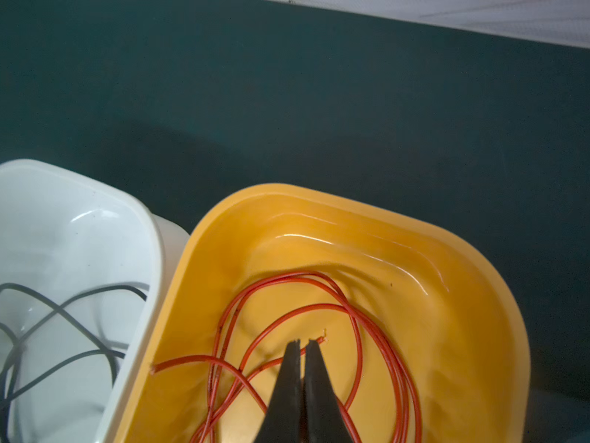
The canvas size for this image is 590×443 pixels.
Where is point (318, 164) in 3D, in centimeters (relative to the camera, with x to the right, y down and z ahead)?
(2.0, -4.3, 19.7)

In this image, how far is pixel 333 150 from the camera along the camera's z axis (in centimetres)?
19.7

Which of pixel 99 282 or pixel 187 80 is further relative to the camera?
pixel 187 80

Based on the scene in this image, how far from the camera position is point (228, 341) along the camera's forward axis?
0.569 feet

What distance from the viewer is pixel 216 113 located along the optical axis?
0.224m

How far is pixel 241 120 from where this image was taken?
21.8 centimetres

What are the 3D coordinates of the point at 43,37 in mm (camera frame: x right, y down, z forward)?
(-287, -196, 286)

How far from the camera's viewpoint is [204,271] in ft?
0.474

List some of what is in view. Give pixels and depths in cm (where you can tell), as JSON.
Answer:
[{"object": "red cable", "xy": [317, 340]}, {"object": "yellow tub", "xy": [464, 306], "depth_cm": 13.1}]

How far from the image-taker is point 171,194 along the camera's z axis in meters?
0.217

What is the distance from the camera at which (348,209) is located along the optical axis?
0.120 metres

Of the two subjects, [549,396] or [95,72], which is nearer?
[549,396]

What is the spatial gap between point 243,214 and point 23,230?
187 millimetres

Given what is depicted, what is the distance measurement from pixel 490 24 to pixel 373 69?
0.101 metres

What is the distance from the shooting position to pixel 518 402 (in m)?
0.099

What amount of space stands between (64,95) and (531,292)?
440mm

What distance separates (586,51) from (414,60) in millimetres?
121

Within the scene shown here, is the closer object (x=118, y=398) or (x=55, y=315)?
(x=118, y=398)
